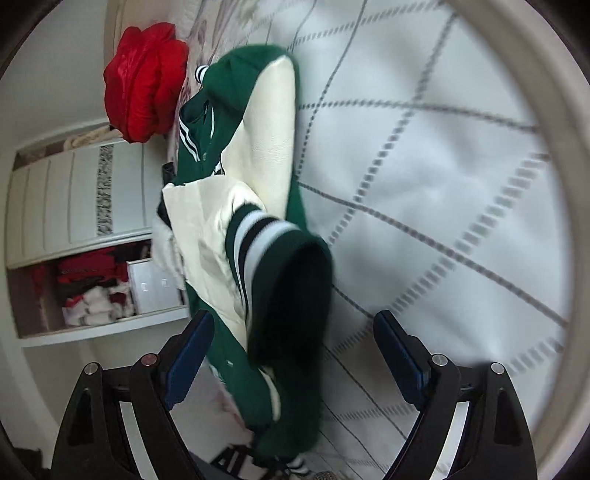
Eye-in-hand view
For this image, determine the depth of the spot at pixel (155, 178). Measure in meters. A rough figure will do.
1.57 meters
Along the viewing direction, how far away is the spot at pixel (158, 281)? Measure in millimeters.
1682 millimeters
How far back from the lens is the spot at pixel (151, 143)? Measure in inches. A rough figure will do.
61 inches
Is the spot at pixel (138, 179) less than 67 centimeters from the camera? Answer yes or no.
no
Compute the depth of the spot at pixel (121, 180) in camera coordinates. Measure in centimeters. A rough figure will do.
141 centimeters
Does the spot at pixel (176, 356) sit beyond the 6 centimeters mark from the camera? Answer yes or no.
yes
